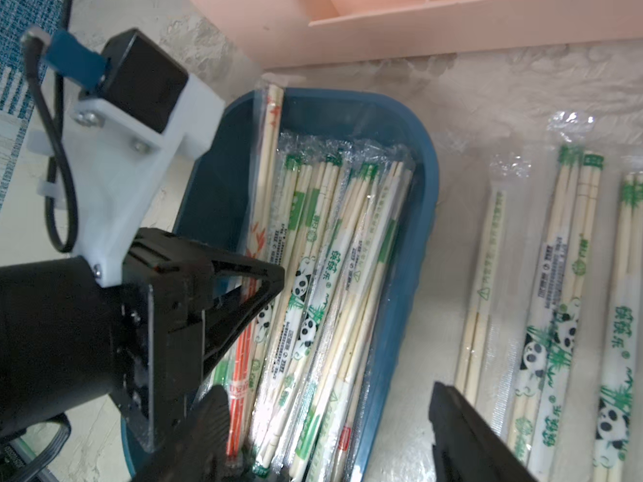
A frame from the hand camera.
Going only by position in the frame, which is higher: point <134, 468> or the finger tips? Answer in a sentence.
In the frame, the finger tips appear higher than point <134, 468>.
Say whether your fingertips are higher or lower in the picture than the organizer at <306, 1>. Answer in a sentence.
The fingertips are lower in the picture.
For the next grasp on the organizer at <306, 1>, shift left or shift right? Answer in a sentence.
Aligning the TCP with the organizer at <306, 1> requires a shift to the left.
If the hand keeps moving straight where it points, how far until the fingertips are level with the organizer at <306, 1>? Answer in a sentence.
Counting only the direction the gripper points, the organizer at <306, 1> is ahead of the jaw tips by 7.8 in.
